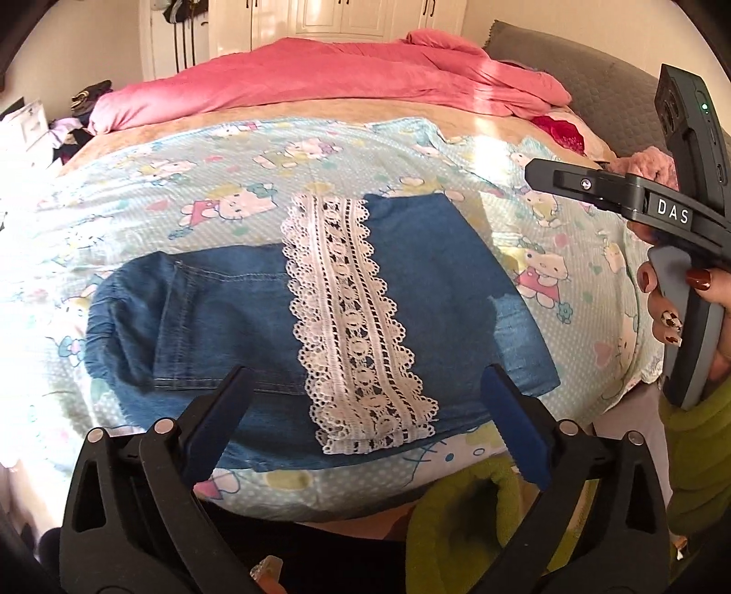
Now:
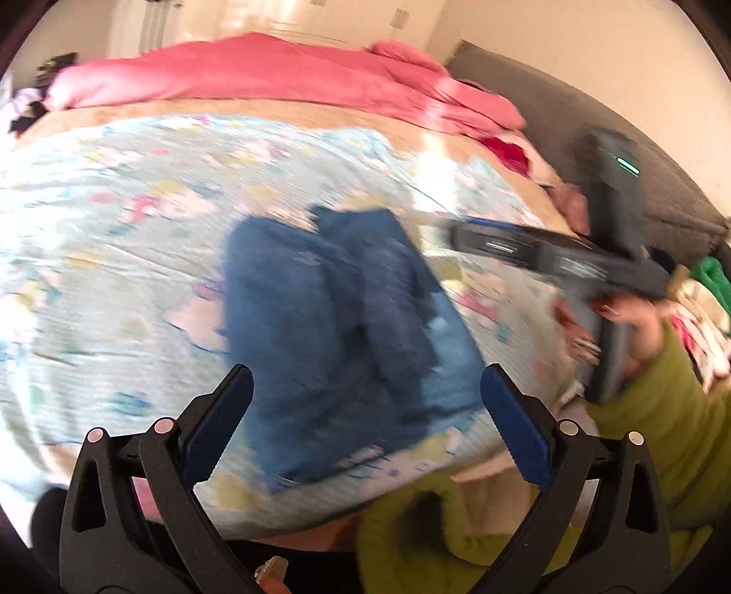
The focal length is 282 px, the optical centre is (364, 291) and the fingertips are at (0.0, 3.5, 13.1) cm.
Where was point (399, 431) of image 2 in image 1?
[455, 411]
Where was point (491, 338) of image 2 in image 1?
[551, 317]
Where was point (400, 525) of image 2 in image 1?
[454, 513]
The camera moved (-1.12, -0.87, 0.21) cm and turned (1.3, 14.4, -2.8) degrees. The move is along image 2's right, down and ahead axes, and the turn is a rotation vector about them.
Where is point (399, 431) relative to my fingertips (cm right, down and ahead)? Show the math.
Match in image 1: (455, 411)
Lens distortion: too large to triangulate
Depth by eye ≈ 17.9 cm
Right of the camera ≈ 2.4 cm
Down from the camera ≈ 9.7 cm
From the fingertips = (right, down, depth) − fingertips = (2.4, 9.7, 17.9) − (0.0, 3.5, 13.1) = (2.4, 6.2, 4.8) cm
Between the fingers? no
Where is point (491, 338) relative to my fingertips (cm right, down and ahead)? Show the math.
Match in image 1: (551, 317)
Lens distortion: too large to triangulate
Depth by eye ≈ 25.8 cm
Right of the camera ≈ 12.6 cm
Down from the camera ≈ 4.7 cm
From the fingertips = (right, down, depth) − fingertips = (12.6, 4.7, 25.8) − (0.0, 3.5, 13.1) = (12.6, 1.2, 12.7) cm
Between the fingers? no
